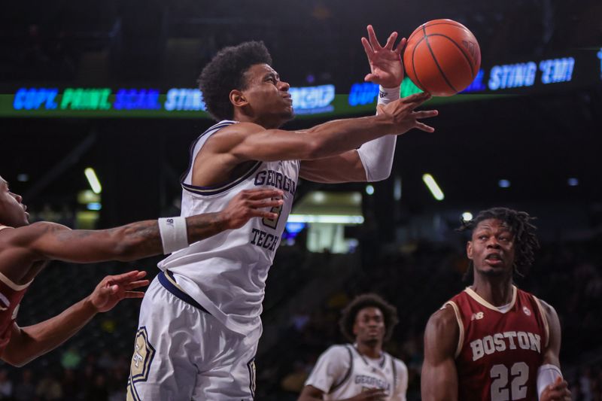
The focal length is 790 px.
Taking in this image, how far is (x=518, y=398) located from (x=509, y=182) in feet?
66.7

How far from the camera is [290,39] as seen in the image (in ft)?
55.8

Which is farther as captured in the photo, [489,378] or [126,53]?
[126,53]

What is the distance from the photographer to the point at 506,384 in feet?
14.6

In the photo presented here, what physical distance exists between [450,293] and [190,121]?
6.81 m

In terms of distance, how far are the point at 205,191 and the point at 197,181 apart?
0.07m

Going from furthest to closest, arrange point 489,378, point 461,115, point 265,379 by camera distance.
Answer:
point 461,115 → point 265,379 → point 489,378

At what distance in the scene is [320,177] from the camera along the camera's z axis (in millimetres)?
4180

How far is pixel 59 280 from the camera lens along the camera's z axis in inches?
647

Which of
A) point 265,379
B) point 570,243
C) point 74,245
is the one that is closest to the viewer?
point 74,245

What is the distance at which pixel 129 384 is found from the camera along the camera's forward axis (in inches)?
135

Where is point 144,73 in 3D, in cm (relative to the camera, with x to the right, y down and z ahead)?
(-334, -271, 1670)

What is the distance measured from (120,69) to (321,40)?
435cm

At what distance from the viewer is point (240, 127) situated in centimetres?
355

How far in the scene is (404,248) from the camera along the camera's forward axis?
73.2 ft

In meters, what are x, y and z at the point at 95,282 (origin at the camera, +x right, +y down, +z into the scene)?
(-4.14, 1.66, 15.85)

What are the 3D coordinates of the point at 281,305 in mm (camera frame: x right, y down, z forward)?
(-414, 2185, 16281)

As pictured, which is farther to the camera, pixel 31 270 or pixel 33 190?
pixel 33 190

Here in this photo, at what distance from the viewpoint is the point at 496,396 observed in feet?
14.6

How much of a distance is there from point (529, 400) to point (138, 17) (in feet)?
47.5

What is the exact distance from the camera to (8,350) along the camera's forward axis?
13.2 ft

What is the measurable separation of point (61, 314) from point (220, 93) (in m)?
1.42
